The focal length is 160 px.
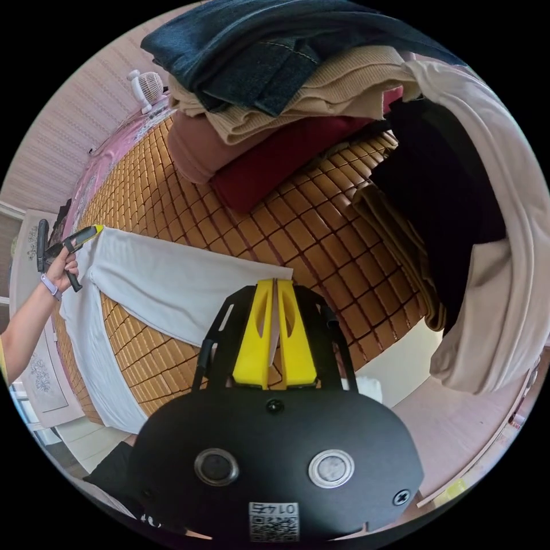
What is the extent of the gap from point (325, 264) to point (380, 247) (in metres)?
0.084

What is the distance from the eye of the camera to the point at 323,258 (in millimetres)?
202

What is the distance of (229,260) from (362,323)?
20.0 cm

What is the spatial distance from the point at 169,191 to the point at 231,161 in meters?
0.198

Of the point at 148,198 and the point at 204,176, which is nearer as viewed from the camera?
the point at 204,176

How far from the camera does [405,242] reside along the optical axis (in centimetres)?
17.0

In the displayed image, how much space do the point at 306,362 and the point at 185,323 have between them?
225 millimetres

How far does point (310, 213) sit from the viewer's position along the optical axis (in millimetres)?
209

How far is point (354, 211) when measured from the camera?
0.656 ft

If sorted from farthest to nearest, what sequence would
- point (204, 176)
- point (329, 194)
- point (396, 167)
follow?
point (329, 194) → point (204, 176) → point (396, 167)

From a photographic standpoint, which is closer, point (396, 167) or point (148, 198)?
point (396, 167)

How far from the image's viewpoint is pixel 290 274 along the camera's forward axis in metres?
0.207

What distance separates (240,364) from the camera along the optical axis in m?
0.063

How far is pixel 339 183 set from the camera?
20.8 cm

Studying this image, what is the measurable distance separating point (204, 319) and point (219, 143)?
0.738 ft

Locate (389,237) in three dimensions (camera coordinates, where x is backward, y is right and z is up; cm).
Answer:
(-18.1, 15.3, 5.9)

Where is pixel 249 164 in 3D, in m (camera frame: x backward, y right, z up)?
(-0.163, -0.032, 0.141)

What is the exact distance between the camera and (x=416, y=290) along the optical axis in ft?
0.585

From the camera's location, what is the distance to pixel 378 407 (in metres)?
0.040

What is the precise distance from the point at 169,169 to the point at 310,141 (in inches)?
12.60

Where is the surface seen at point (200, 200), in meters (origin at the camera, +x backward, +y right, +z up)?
(-0.241, -0.131, 0.139)

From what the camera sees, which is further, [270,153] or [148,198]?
[148,198]

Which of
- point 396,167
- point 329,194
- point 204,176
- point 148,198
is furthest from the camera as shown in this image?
point 148,198
